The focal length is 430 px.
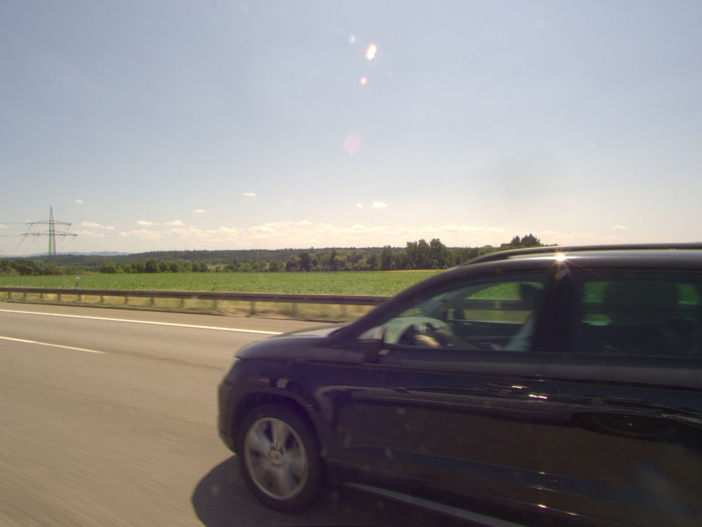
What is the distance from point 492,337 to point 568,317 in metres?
0.77

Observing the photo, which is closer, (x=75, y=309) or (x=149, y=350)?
(x=149, y=350)

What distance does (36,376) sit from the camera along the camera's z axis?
20.0ft

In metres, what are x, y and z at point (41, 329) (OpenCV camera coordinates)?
(-8.61, 1.75, 11.47)

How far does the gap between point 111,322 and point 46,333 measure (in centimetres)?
285

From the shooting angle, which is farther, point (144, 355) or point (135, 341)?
point (135, 341)

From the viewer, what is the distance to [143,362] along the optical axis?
7.25 meters

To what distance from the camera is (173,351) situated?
27.4 ft

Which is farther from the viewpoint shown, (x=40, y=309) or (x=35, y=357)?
(x=40, y=309)

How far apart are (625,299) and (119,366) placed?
715 centimetres

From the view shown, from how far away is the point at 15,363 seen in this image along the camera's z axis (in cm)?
697

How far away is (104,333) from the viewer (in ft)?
35.4

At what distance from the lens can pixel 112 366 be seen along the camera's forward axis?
683 cm

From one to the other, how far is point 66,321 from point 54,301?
1036 cm

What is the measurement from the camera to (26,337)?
1003 centimetres

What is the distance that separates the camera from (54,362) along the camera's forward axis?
7061mm

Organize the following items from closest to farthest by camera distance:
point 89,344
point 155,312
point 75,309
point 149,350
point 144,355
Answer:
point 144,355 → point 149,350 → point 89,344 → point 155,312 → point 75,309

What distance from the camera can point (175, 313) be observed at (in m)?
16.4

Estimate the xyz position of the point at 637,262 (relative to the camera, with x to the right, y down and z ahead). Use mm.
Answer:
(1544, -3, 2422)

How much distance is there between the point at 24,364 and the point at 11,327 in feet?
20.7

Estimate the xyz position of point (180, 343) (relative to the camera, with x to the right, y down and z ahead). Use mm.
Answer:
(-3744, 1688, 9213)

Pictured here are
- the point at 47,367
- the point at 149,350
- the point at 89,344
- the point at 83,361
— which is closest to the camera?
the point at 47,367

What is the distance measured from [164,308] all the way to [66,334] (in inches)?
277
